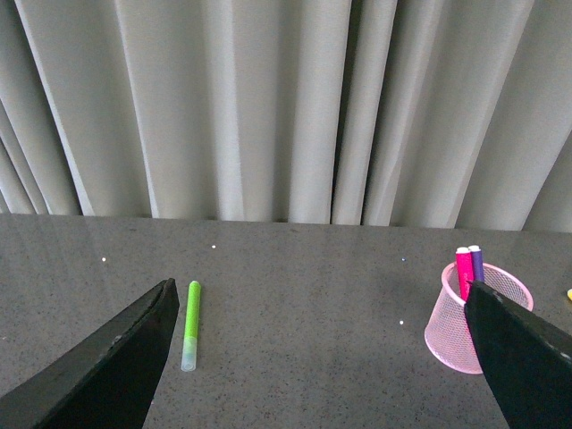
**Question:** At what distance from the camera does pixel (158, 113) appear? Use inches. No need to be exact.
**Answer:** 22

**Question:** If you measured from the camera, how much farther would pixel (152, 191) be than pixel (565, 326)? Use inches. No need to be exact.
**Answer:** 6

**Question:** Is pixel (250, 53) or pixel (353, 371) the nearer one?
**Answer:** pixel (353, 371)

